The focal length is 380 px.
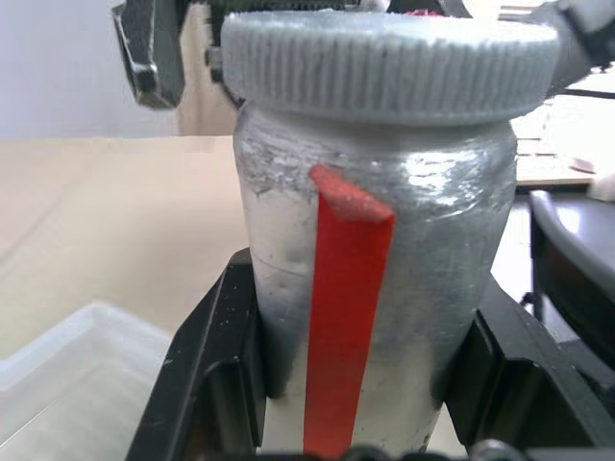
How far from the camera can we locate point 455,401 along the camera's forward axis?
7.1 cm

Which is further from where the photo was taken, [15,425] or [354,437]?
[15,425]

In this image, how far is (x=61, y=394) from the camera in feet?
0.682

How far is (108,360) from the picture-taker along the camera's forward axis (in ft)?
0.735

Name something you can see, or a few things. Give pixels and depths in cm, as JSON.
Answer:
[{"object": "box", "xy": [67, 376], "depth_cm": 21.6}]

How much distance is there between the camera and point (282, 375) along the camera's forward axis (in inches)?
2.73

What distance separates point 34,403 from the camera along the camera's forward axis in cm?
20.3

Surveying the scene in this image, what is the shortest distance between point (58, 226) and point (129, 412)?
23.7cm

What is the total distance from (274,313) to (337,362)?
0.013 metres

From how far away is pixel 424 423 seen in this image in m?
0.076

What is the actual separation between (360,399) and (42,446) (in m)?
0.203

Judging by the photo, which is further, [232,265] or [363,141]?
[232,265]

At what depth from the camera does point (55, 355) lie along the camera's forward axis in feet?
0.735

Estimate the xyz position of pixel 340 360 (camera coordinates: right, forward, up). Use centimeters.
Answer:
(0.5, 6.0, -2.0)

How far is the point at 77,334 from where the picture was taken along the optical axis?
0.237 meters

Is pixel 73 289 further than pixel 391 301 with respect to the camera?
Yes

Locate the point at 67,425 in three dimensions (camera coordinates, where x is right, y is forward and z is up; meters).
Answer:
(-0.126, 0.195, -0.102)

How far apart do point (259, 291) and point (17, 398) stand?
222mm
